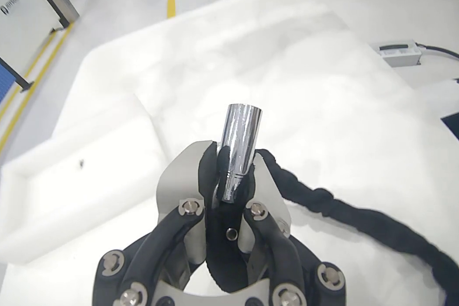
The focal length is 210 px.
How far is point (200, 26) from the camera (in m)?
0.488
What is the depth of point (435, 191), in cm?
19.2
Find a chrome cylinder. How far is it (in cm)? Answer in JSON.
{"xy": [238, 141], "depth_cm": 10.6}
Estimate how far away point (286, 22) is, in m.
0.404
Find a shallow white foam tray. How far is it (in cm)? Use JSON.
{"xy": [85, 176], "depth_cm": 31.3}
